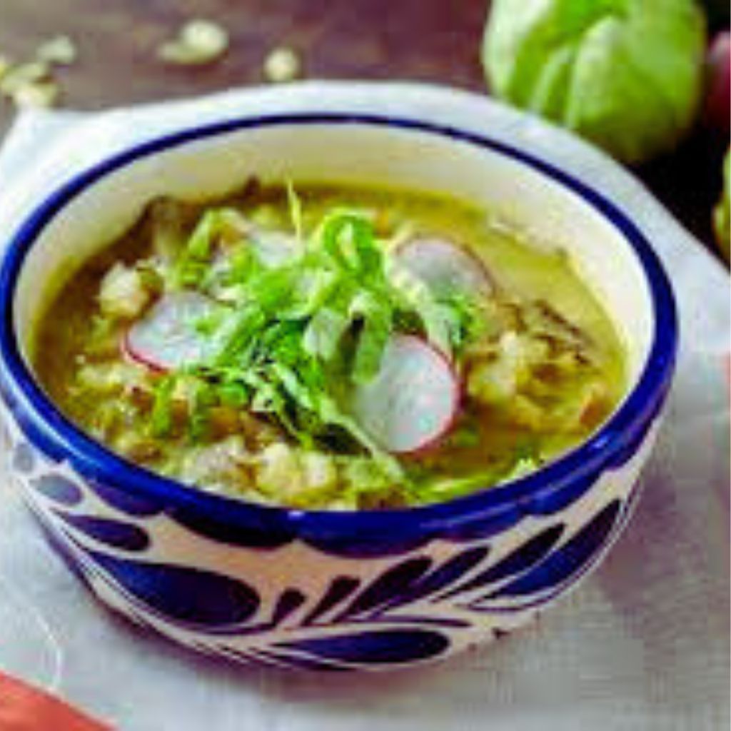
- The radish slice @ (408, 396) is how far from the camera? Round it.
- 63 cm
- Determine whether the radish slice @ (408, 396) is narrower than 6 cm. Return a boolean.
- true
